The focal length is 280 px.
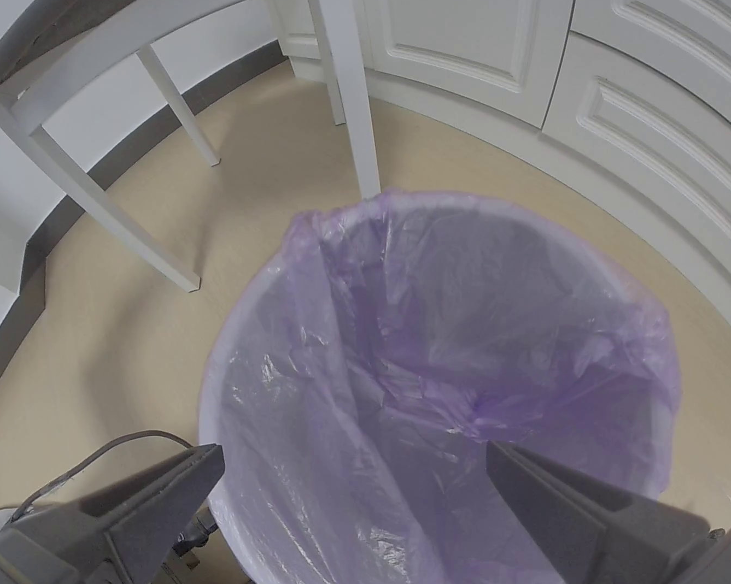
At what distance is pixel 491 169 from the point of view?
0.496 metres

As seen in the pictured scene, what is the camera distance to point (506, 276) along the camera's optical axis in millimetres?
151

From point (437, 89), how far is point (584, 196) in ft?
1.168

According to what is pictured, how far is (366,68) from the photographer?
58.4cm

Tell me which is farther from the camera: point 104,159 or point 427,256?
point 104,159

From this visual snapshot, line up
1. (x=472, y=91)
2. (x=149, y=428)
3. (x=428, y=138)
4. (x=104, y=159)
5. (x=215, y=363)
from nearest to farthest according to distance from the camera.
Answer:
1. (x=215, y=363)
2. (x=149, y=428)
3. (x=472, y=91)
4. (x=428, y=138)
5. (x=104, y=159)

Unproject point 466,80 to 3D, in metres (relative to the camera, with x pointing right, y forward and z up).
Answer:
(0.189, 0.444, 0.391)

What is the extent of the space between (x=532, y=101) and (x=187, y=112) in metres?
0.685

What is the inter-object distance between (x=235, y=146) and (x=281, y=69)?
0.482 meters

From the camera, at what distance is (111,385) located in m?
0.391

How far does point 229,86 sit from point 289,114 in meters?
0.424

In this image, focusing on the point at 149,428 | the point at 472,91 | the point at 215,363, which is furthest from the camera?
the point at 472,91

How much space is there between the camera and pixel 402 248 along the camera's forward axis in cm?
15.7

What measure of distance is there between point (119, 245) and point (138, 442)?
0.498 m

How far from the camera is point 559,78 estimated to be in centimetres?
32.3

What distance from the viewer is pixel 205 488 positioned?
0.069m

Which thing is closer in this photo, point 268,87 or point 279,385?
point 279,385

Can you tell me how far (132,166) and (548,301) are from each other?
3.804 feet

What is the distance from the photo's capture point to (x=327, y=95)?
702 mm

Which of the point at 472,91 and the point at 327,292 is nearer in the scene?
the point at 327,292

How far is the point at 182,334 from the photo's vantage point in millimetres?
417

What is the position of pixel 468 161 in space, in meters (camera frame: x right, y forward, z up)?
(0.201, 0.512, 0.253)

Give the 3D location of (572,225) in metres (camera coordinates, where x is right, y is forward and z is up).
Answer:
(0.351, 0.418, 0.115)
